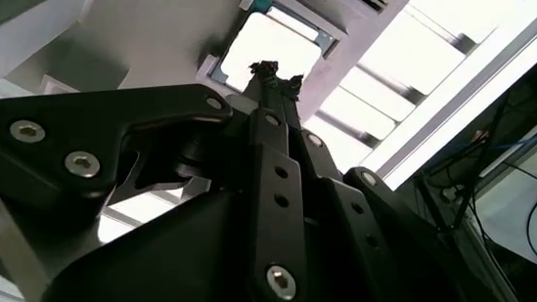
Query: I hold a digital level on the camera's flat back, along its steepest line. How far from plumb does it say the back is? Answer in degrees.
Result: 53°
